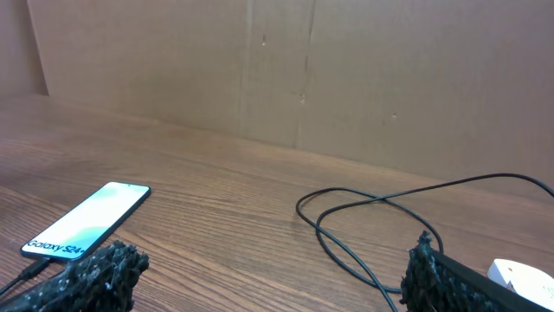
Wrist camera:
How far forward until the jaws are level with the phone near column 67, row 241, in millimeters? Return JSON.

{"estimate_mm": 186}

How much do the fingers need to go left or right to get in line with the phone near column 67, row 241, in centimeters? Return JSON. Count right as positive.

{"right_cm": -24.8}

